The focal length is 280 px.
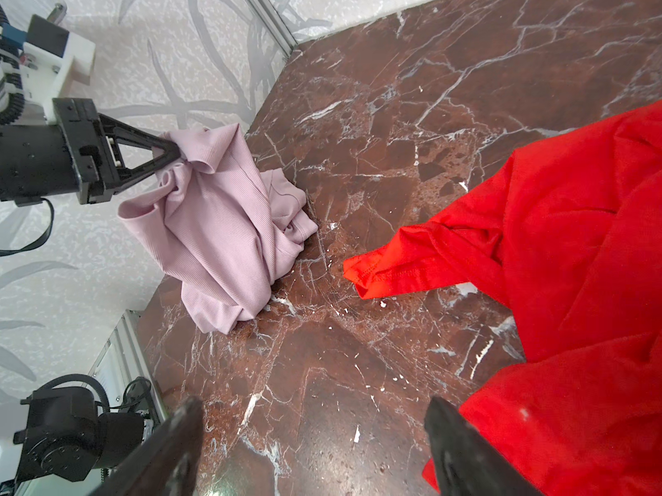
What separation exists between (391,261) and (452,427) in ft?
0.628

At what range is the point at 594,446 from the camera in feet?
0.492

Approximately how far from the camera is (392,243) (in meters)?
0.272

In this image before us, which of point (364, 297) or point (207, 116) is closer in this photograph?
point (364, 297)

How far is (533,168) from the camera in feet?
0.765

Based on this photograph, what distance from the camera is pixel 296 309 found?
13.59 inches

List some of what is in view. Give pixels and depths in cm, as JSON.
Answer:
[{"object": "bright red cloth", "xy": [590, 257], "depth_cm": 20.0}]

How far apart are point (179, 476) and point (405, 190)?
0.306 m

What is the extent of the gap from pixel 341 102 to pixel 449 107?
18.9 cm

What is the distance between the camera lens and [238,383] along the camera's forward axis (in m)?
0.349

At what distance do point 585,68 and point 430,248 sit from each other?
0.681 ft

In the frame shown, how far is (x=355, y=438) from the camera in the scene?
25.1 centimetres

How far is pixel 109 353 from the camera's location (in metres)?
0.577

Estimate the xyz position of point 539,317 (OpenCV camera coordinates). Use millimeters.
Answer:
(142, 45, 203)

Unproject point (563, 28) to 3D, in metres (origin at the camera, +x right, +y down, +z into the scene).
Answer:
(0.231, -0.205, 0.299)

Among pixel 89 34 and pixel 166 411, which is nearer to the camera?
pixel 166 411

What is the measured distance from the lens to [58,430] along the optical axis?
295mm

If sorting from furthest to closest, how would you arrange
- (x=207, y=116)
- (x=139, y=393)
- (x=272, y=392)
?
(x=207, y=116)
(x=139, y=393)
(x=272, y=392)
